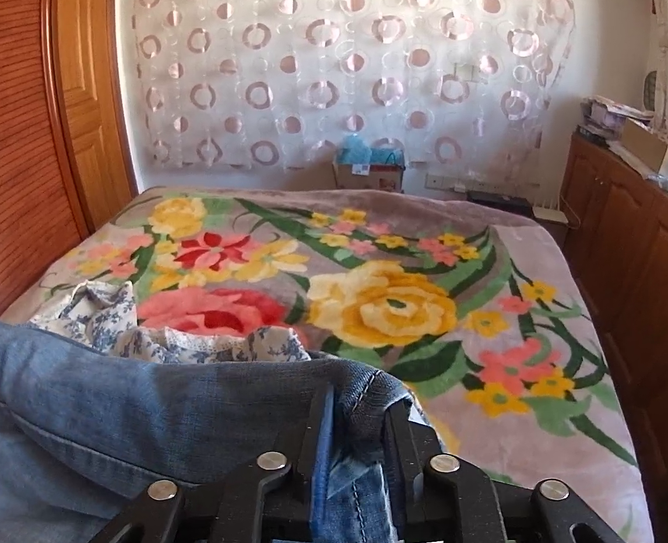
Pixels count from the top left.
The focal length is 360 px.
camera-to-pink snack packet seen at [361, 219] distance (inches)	not in frame
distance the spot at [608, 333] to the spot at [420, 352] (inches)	43
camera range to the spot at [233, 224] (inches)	41
